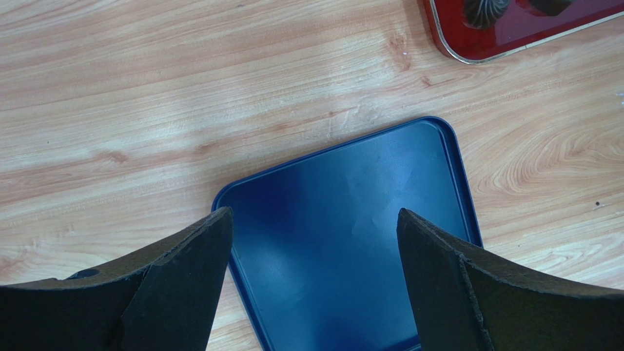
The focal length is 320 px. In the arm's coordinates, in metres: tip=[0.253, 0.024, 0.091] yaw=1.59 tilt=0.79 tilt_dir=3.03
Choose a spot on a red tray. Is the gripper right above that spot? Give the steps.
Red tray: at (484, 29)
Where the gripper would land: (300, 193)
Gap right in the picture ≈ 0.138 m
Gap up in the picture ≈ 0.123 m
Picture right, in the arm's axes = (cos(yaw), sin(yaw)) = (cos(1.59), sin(1.59)) = (-0.019, 1.000)
Picture up, in the arm's axes = (-sin(yaw), cos(yaw)) = (-1.000, -0.019)
Move = gap right × picture right + gap up × picture up = 0.138 × (-0.019, 1.000) + 0.123 × (-1.000, -0.019) = (-0.126, 0.136) m
Target = tip + move = (0.253, 0.024) + (-0.126, 0.136) = (0.127, 0.160) m
Length of the move = √((-0.126)² + 0.136²) = 0.185 m
Lined up (within 0.02 m)? 0.185 ≥ 0.02, so no
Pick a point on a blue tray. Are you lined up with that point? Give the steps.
Blue tray: at (315, 261)
Where the gripper would land: (300, 193)
Gap right in the picture ≈ 0.012 m
Gap up in the picture ≈ -0.053 m
Picture right, in the arm's axes = (cos(yaw), sin(yaw)) = (cos(1.59), sin(1.59)) = (-0.019, 1.000)
Picture up, in the arm's axes = (-sin(yaw), cos(yaw)) = (-1.000, -0.019)
Move = gap right × picture right + gap up × picture up = 0.012 × (-0.019, 1.000) + (-0.053) × (-1.000, -0.019) = (0.053, 0.013) m
Target = tip + move = (0.253, 0.024) + (0.053, 0.013) = (0.306, 0.037) m
Length of the move = √(0.053² + 0.013²) = 0.055 m
Lined up (within 0.02 m)? 0.055 ≥ 0.02, so no
